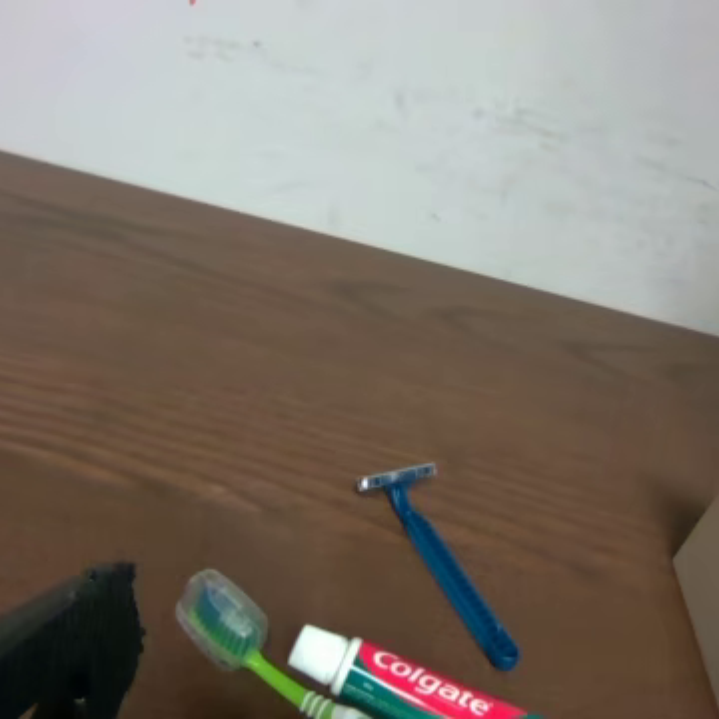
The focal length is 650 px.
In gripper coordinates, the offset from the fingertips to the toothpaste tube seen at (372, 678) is 2.3 centimetres left, 14.0 centimetres down and 9.4 centimetres forward.
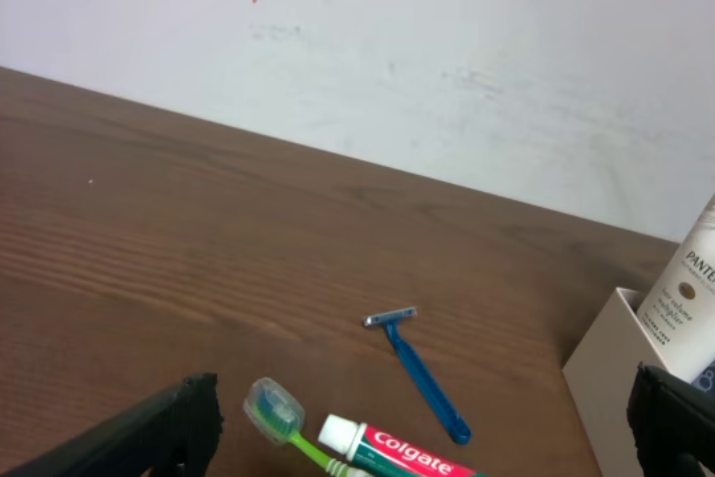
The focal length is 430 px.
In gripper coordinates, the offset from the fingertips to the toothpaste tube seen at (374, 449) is 2.3 centimetres left, 14.0 centimetres down and 9.3 centimetres forward.
